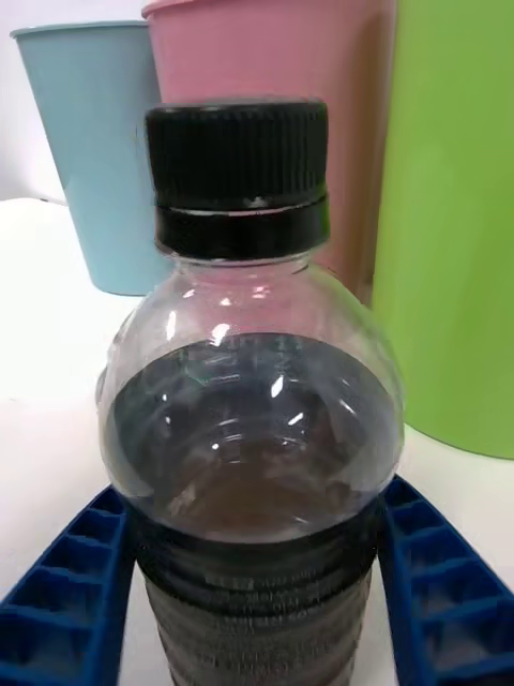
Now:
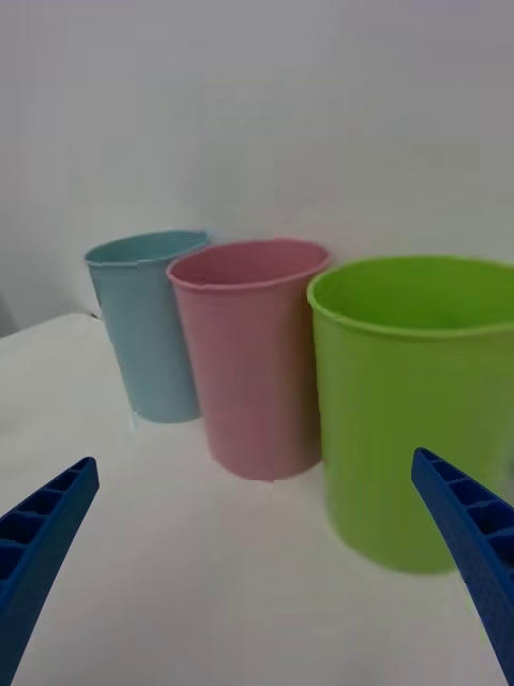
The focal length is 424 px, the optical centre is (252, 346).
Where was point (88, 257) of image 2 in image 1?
[19, 42]
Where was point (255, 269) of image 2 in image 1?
hidden
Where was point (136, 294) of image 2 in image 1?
[92, 82]
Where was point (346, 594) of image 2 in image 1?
[416, 485]
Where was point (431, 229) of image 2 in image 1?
out of view
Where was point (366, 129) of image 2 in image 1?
out of view
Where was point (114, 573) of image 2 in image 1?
[59, 467]
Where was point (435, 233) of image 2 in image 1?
out of view
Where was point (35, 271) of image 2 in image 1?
out of view
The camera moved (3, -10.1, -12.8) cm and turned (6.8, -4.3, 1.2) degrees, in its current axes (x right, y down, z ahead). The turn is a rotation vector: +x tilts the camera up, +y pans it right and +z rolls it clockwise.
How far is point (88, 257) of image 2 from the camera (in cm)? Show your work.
Same point in image 1: (19, 42)
Lens distortion: small
With the camera's turn undone = (19, 42) rotated by (-6.8, 4.3, -1.2) degrees = (68, 125)
Disparity in y = 125 − 257 = -132 px
Pixels from centre = 125 − 346 = -221 px
Depth = (focal length × move down − pixels from centre × move ahead) ÷ disparity = (424 × (-10.1) − (-221) × (-12.8)) ÷ (-132) = (-4282.4 − 2828.8) ÷ (-132) = -7111.2 ÷ (-132) = 53.9 cm
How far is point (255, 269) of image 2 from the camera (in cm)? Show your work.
Same point in image 1: hidden, so can't triangulate
Depth ≈ 49.4 cm
